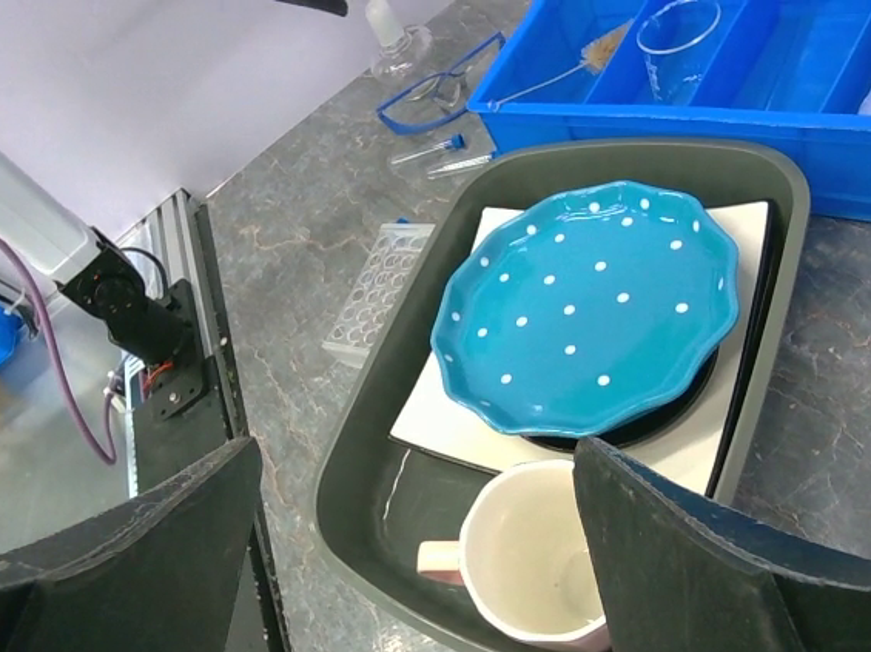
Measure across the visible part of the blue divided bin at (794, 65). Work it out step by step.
Actual size ≈ 25.9 cm
Edges: (477, 113), (854, 113)
Size in pixels = 854 - 477 = 377 px
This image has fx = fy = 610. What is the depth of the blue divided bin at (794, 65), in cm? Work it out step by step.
Distance = focal length · actual size / size in pixels = 610 · 25.9 / 377 = 41.9 cm
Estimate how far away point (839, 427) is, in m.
0.338
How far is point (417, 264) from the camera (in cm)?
47.1
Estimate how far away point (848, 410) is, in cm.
33.9
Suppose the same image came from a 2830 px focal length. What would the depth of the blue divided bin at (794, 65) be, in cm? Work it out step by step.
Distance = focal length · actual size / size in pixels = 2830 · 25.9 / 377 = 194.4 cm
